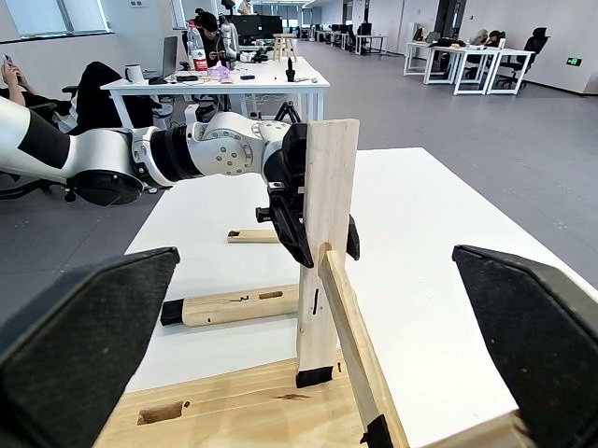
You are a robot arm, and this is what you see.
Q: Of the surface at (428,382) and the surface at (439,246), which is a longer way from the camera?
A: the surface at (439,246)
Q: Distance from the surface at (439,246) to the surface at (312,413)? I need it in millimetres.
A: 341mm
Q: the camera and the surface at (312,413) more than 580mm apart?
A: no
